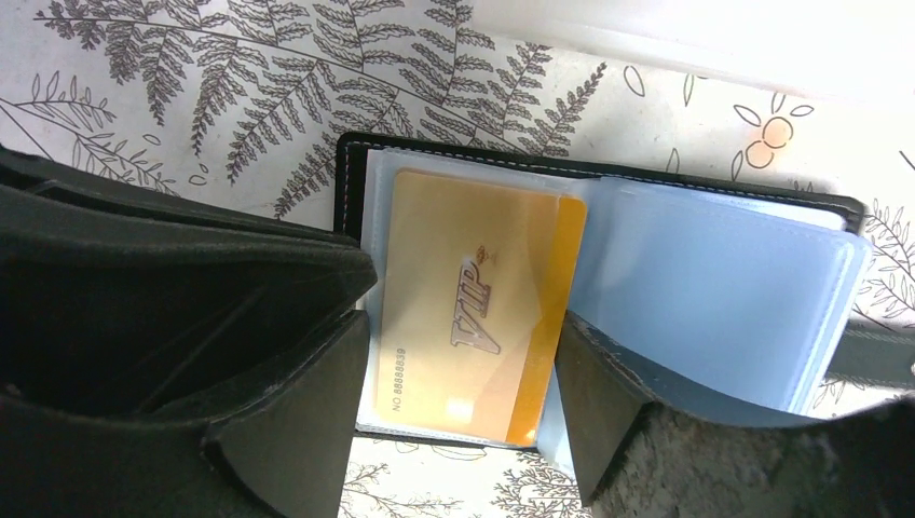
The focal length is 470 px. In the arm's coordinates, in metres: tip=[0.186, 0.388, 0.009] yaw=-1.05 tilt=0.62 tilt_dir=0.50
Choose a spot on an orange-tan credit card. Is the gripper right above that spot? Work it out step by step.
Orange-tan credit card: at (485, 240)
Going straight down, the gripper lands at: (459, 321)
Gap right in the picture ~ 0.007 m
Gap up in the picture ~ 0.028 m
Picture right, in the arm's axes = (cos(yaw), sin(yaw)) = (cos(-1.05), sin(-1.05)) = (0.498, -0.867)
Picture up, in the arm's axes = (-sin(yaw), cos(yaw)) = (0.867, 0.498)
Move = gap right * picture right + gap up * picture up = 0.007 * (0.498, -0.867) + 0.028 * (0.867, 0.498) = (0.028, 0.008) m
Target = tip + move = (0.186, 0.388) + (0.028, 0.008) = (0.214, 0.396) m
Length of the move = sqrt(0.028**2 + 0.008**2) = 0.029 m
Lined up (within 0.02 m)? 0.029 >= 0.02, so no
